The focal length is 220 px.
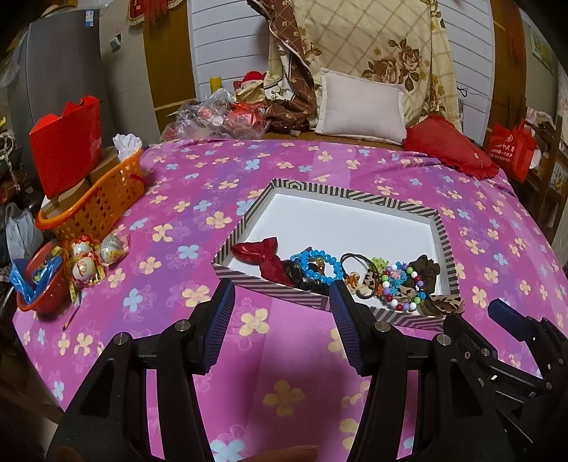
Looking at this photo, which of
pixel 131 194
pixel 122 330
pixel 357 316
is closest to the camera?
pixel 357 316

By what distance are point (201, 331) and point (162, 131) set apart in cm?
151.0

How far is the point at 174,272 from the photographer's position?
11.94 inches

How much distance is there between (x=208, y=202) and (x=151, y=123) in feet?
3.955

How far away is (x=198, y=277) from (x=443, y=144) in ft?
2.870

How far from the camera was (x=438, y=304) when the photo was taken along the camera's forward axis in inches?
7.66

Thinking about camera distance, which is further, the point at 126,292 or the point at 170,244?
the point at 170,244

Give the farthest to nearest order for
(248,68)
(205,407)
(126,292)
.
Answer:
(248,68) > (126,292) > (205,407)

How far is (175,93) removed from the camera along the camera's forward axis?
3.281 feet

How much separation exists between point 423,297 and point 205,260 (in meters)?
0.312

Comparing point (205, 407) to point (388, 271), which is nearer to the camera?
point (205, 407)

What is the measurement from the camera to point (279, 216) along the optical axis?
1.259ft

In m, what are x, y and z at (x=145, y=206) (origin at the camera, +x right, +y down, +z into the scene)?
(-0.320, -0.062, 0.445)

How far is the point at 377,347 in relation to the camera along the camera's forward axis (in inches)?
2.64

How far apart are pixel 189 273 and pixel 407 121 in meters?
1.074

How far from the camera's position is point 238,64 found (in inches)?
34.76

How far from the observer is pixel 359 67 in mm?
769

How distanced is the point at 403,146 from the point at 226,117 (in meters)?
0.752

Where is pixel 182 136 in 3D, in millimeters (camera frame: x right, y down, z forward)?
(-385, -377, 738)

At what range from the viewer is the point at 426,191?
1.463 ft

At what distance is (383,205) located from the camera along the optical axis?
369mm

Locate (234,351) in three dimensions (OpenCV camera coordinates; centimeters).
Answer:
(-5.2, 13.4, 21.7)

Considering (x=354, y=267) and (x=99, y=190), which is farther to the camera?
(x=99, y=190)
